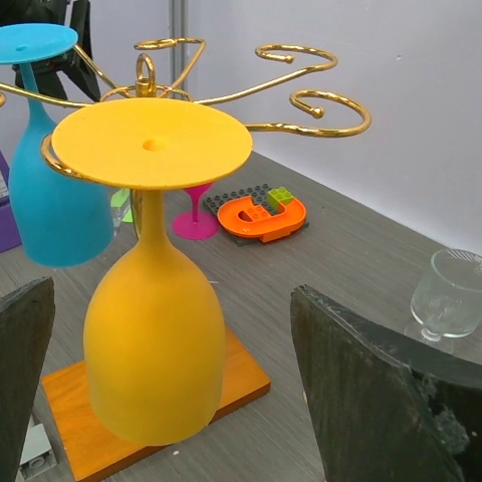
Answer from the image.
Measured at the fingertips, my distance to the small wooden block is 0.31 m.
